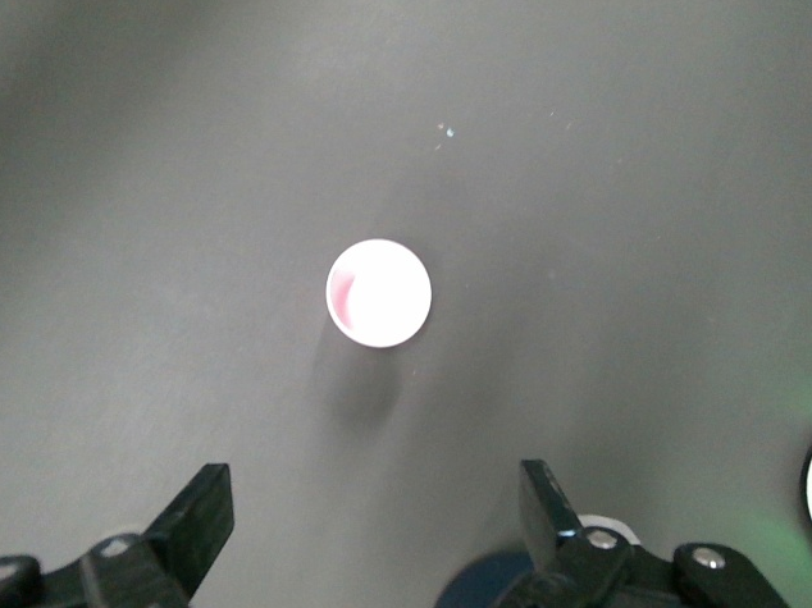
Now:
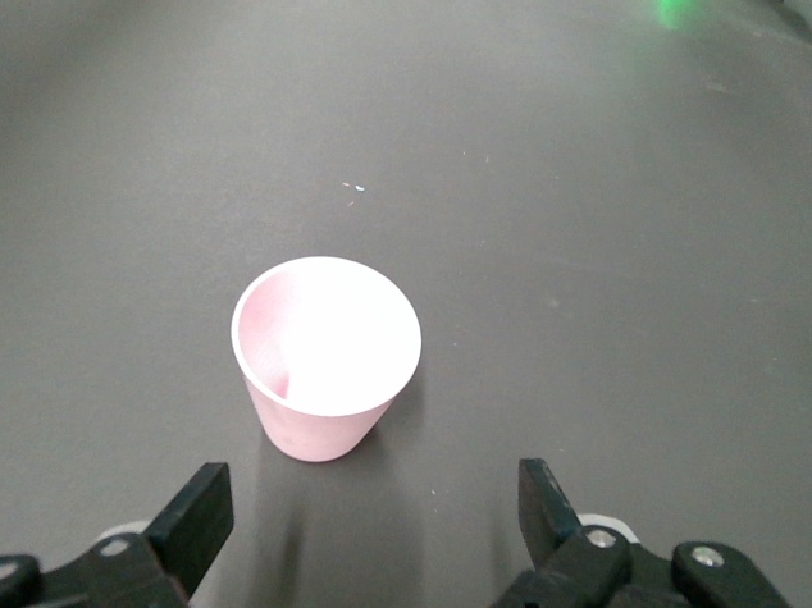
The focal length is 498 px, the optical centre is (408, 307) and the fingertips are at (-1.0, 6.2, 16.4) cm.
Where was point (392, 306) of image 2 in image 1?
[415, 276]
